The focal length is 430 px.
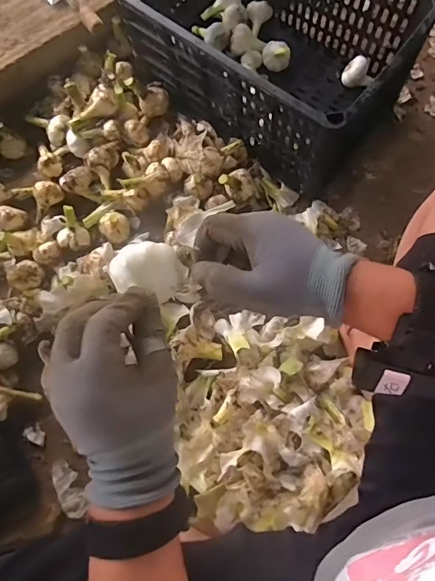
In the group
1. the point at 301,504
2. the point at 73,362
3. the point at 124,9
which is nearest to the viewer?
the point at 73,362

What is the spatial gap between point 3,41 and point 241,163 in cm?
51.1

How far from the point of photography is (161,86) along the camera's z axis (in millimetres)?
823

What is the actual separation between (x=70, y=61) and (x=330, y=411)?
0.810m

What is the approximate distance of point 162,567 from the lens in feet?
0.957

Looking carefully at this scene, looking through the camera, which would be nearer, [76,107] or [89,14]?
[89,14]

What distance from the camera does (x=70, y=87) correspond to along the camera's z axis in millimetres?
781

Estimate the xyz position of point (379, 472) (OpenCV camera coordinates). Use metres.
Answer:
(0.169, 0.188, 0.458)

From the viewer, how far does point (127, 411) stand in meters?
0.282

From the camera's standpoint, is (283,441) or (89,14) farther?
(89,14)

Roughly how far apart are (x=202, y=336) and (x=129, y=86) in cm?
47.9

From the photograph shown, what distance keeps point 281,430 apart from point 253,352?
13.9 centimetres

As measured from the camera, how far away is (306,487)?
610 mm

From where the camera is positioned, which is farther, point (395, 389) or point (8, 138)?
point (8, 138)

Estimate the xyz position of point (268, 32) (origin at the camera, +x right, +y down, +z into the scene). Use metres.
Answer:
(0.104, -0.528, 0.844)

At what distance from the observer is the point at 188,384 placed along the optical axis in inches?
28.62

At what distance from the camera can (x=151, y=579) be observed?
0.919 feet

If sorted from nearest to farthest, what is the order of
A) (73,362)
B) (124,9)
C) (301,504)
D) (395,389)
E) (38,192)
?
(73,362) → (395,389) → (301,504) → (124,9) → (38,192)

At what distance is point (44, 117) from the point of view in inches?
34.15

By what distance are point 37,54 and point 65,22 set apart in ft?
0.269

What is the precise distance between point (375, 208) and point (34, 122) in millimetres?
687

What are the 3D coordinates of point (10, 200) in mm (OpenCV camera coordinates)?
(-394, -173, 813)

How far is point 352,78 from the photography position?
0.783m
